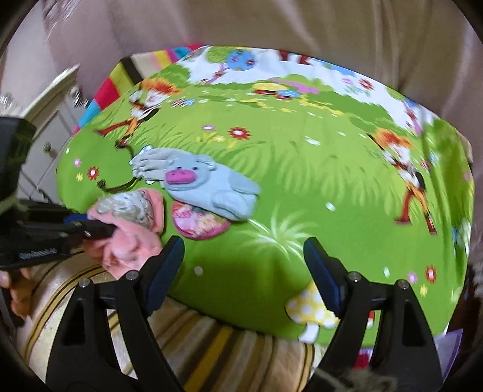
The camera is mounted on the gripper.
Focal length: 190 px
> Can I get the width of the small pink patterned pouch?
about 1.4 inches
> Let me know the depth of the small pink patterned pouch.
about 7.5 inches
